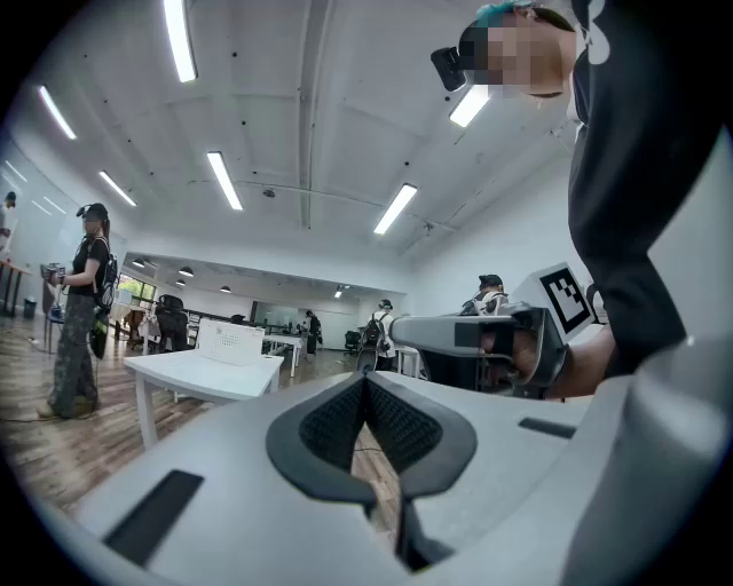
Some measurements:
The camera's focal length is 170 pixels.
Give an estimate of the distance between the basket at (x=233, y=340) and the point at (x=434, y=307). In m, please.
3.37 m
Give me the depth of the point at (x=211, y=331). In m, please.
The camera is 0.76 m from the point at (x=211, y=331).
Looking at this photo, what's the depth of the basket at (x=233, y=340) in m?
Close to 0.78 m.
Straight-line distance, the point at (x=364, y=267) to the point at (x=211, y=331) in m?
About 3.60 m apart.
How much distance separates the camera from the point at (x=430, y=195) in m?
Somewhere near 2.67 m.
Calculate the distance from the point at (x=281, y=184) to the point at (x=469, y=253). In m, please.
It comes to 3.71 m.
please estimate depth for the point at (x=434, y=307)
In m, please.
3.39 m.
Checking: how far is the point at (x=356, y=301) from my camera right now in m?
6.33 m or so.
